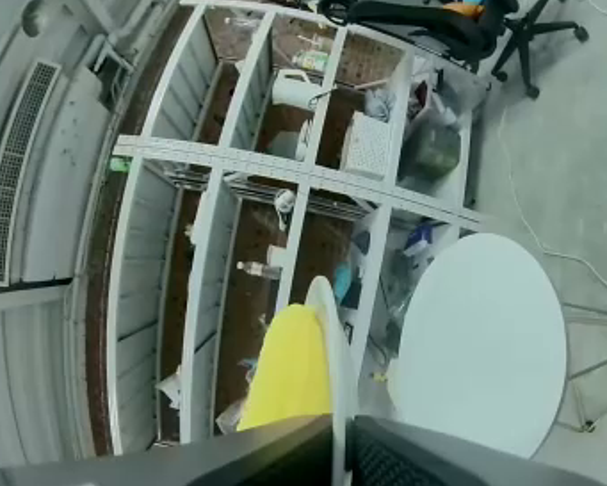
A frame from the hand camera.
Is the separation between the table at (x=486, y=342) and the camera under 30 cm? No
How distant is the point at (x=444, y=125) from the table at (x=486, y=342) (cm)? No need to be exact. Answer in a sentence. The straight-line distance between the table at (x=486, y=342) and the point at (x=444, y=125) is 139 cm.
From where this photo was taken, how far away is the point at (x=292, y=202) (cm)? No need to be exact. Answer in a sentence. From the lens, the point at (x=292, y=202) is about 131 cm away.
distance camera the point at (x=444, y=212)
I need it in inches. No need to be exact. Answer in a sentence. The point at (x=444, y=212) has a depth from the camera of 52 in.
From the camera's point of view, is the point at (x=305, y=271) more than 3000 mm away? No
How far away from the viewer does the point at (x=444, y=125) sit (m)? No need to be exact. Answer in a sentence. In camera coordinates, the point at (x=444, y=125) has a depth of 1.38 m.
